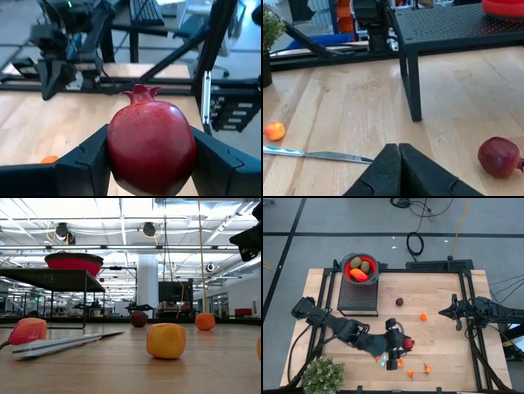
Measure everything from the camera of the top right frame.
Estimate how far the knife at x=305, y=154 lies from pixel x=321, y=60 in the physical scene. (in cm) 37.9 cm
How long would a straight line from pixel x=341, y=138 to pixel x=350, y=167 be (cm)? 7.2 cm
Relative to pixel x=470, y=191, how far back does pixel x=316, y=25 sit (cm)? 289.3 cm
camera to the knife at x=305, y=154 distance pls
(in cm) 41.9 cm
